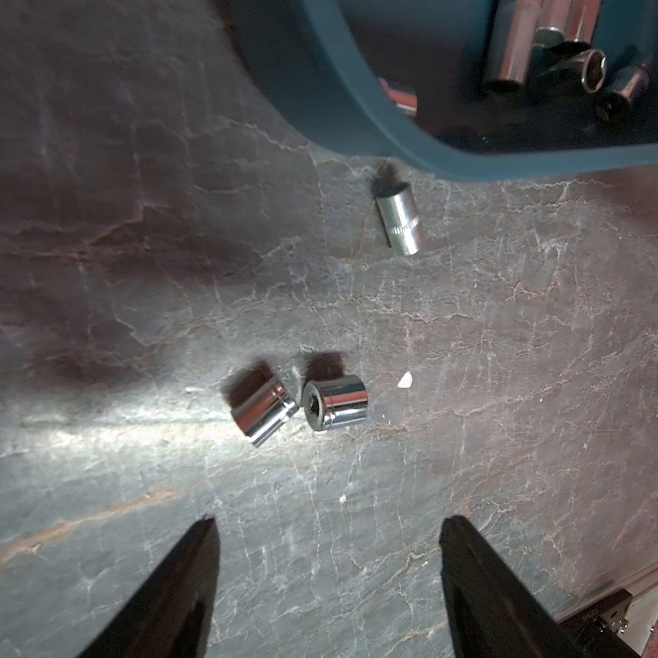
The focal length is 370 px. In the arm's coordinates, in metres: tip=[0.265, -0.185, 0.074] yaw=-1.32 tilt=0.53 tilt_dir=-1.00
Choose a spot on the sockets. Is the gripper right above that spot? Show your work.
Sockets: pixel (334, 402)
Where the gripper would land: (265, 436)
Offset right in the picture ≈ 0.028 m
Offset up in the picture ≈ 0.007 m
Picture right, in the arm's axes = (cos(yaw), sin(yaw)) = (cos(-1.32), sin(-1.32)) = (0.248, -0.969)
Picture up, in the arm's axes = (-sin(yaw), cos(yaw)) = (0.969, 0.248)
Move = offset right × picture right + offset up × picture up = 0.028 × (0.248, -0.969) + 0.007 × (0.969, 0.248) = (0.014, -0.025) m
New position = tip + move = (0.265, -0.185) + (0.014, -0.025) = (0.279, -0.210) m
Length of the move = √(0.014² + (-0.025)²) = 0.029 m
Lined up (within 0.02 m)? 0.029 ≥ 0.02, so no
